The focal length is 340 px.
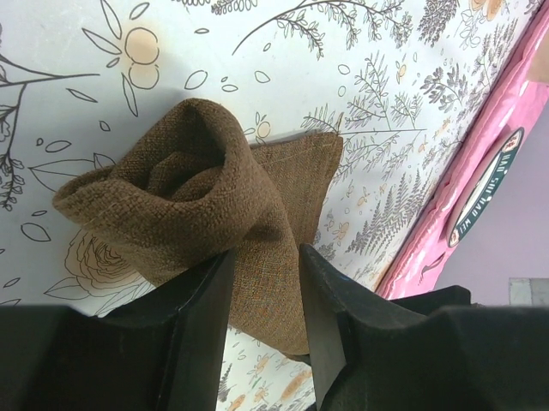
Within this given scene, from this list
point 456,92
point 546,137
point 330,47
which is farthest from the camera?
point 546,137

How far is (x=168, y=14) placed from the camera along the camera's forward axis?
99 mm

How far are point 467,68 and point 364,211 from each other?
0.152 m

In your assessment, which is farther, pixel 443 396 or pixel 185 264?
pixel 185 264

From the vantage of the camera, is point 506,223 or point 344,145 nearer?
point 344,145

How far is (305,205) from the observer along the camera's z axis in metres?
0.204

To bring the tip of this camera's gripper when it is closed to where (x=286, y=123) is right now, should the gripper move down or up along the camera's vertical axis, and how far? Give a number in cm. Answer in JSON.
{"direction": "up", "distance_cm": 5.8}

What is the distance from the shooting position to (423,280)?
0.593 m

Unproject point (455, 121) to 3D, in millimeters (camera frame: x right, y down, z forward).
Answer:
(185, -86, 328)

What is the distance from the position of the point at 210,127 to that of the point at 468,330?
10.2 cm

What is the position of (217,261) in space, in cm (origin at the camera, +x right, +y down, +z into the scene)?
(-1.7, 1.8, 11.4)

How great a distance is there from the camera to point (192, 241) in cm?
11.2

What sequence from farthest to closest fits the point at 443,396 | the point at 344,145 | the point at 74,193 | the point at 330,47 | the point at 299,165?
the point at 344,145, the point at 299,165, the point at 330,47, the point at 74,193, the point at 443,396

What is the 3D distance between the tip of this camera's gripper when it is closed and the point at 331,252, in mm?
132

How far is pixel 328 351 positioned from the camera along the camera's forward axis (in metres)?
0.072

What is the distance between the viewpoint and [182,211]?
0.349ft

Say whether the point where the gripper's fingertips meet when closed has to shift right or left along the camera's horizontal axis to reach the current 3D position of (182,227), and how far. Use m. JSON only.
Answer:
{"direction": "left", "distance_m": 0.026}

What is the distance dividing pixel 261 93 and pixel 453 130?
279 millimetres

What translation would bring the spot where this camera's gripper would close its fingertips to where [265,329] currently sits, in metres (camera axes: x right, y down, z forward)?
(0.000, 0.049, 0.038)

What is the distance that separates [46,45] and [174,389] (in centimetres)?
8.6

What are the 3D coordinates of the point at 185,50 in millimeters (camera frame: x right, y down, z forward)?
(-26, -51, 108)

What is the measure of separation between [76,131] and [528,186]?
0.783 m

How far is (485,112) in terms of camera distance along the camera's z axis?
36.2cm

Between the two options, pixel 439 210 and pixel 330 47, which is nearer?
pixel 330 47

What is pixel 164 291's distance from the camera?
89 millimetres

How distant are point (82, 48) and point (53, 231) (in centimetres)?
5.6

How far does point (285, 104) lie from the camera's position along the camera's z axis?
5.97 inches
